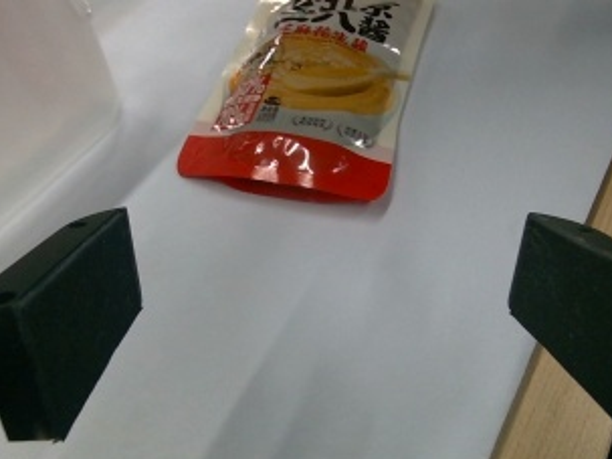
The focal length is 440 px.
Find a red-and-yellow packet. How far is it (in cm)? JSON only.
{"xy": [293, 134], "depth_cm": 17.8}
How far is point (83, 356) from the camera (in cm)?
7.5
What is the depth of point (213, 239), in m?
0.177
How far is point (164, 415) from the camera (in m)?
0.141
